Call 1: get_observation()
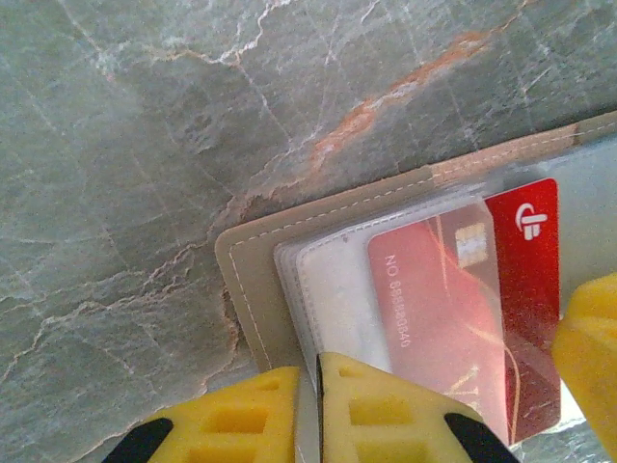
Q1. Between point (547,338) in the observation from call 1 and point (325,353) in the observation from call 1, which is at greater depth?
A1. point (547,338) in the observation from call 1

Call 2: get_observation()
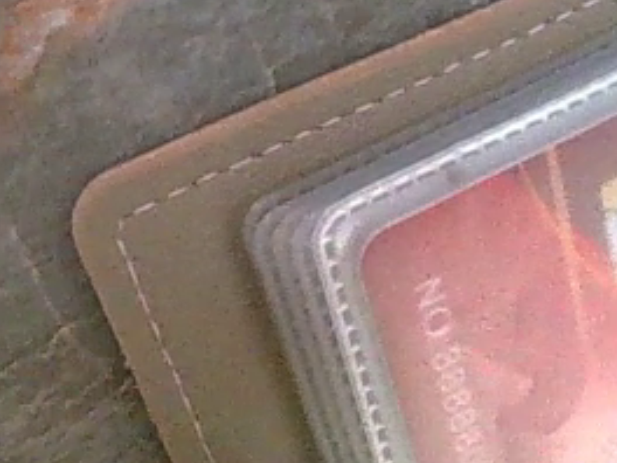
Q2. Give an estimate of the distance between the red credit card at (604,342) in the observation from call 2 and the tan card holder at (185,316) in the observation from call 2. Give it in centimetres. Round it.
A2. 4

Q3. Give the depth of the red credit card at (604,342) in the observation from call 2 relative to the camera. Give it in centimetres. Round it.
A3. 9

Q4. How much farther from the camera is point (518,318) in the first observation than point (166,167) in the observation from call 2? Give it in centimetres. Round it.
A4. 3

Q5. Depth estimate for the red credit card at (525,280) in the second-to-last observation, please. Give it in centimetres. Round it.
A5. 11

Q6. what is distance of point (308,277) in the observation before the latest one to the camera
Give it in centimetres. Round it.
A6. 9

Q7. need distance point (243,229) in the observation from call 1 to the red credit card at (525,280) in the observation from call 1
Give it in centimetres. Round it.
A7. 8

